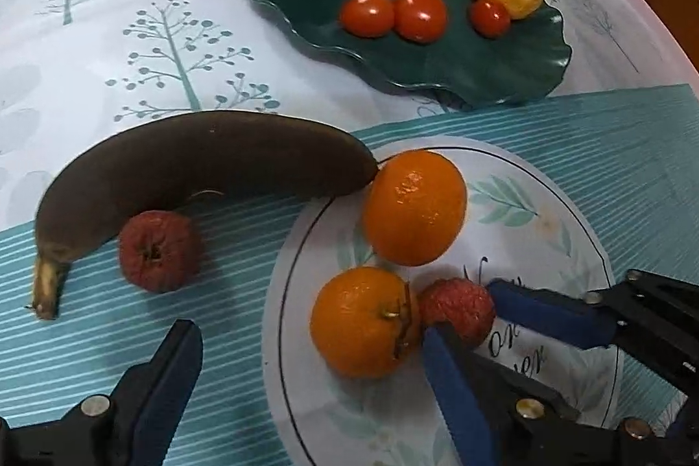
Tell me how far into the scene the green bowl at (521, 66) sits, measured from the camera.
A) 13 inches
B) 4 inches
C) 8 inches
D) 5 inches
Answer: C
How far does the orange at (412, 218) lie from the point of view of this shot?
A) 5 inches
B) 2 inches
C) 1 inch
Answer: A
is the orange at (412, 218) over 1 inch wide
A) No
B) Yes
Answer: B
